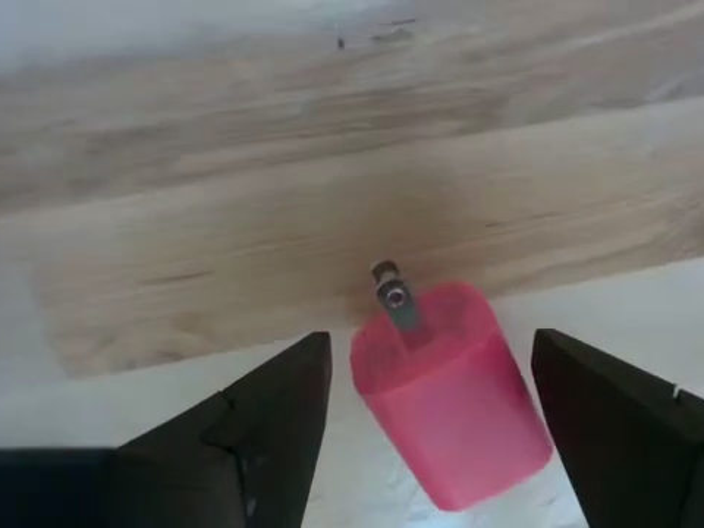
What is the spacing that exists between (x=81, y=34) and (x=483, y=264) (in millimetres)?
109

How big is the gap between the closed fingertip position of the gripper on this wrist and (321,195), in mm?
48

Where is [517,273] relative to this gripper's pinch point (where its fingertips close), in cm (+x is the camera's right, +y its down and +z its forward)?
(2.7, -1.7, 2.3)

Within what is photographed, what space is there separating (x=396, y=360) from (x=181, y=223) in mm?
64

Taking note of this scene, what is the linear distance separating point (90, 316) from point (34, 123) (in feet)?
0.156

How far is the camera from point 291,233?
12.4cm

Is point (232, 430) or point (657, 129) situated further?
point (657, 129)

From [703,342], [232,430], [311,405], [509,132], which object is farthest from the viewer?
[703,342]

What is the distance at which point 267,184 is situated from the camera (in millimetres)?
120

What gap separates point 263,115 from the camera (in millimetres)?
114

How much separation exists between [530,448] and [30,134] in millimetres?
131

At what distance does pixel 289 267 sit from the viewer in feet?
0.415

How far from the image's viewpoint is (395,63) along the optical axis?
4.41 inches

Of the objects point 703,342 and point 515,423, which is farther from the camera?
point 703,342

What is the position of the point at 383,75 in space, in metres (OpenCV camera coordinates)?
(0.008, -0.045, 0.113)

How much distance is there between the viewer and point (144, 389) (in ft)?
0.443

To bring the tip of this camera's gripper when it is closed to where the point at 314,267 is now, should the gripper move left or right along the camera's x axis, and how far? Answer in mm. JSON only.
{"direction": "left", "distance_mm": 30}

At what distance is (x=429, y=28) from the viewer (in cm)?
11.0

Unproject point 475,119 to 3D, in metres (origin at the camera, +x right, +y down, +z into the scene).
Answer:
(0.031, -0.036, 0.117)

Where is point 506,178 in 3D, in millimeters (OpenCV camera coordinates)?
(41, -23, 122)

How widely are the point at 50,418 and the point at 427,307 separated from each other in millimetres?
109

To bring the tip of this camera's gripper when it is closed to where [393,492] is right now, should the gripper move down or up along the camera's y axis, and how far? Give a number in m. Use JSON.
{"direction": "down", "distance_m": 0.054}

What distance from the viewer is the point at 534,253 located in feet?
0.424

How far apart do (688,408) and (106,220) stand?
12.6 centimetres

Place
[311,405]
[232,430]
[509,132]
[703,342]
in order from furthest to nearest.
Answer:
[703,342]
[509,132]
[311,405]
[232,430]

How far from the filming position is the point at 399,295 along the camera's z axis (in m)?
0.107

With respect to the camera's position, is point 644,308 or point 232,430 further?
point 644,308
